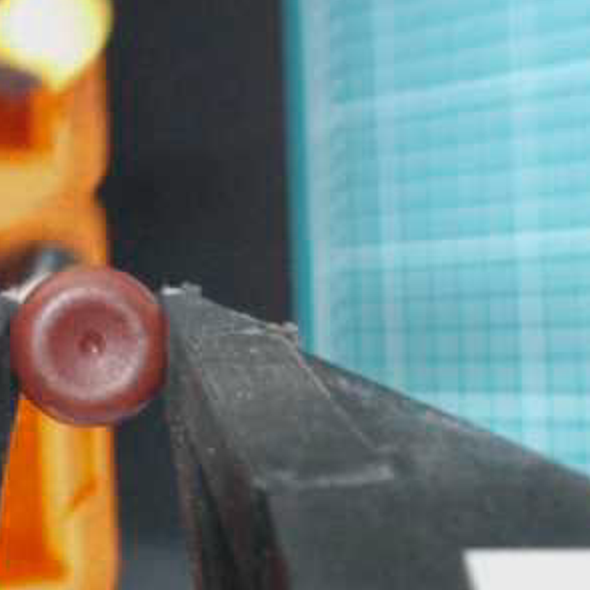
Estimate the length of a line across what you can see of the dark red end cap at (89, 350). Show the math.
Real size ≈ 1.8 cm
Edges: (89, 269), (89, 427)
Size in pixels = 427 − 269 = 158 px
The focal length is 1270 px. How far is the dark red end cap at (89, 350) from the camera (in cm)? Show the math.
Depth = focal length × real size ÷ size in pixels = 1270 × 1.8 ÷ 158 = 14.5 cm
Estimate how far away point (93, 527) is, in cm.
32.7
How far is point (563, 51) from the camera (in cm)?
39.2
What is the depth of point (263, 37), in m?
0.476
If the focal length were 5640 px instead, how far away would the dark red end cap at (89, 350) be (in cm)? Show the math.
Depth = focal length × real size ÷ size in pixels = 5640 × 1.8 ÷ 158 = 64.3 cm
